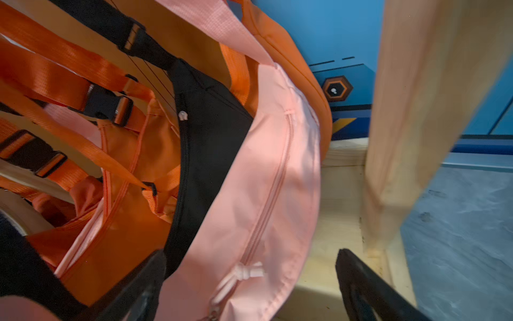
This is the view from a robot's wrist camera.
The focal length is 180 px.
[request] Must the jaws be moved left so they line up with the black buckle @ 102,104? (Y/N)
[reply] Y
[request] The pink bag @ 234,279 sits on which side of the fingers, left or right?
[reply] Easy: left.
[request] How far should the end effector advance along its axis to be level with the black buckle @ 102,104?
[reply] 0.183 meters in the pointing direction.
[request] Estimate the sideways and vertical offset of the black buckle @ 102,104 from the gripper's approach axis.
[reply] Go 0.203 meters left and 0.039 meters up.
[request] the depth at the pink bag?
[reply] About 0.141 meters from the camera.
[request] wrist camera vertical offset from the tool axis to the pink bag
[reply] Offset is 0.055 meters down.
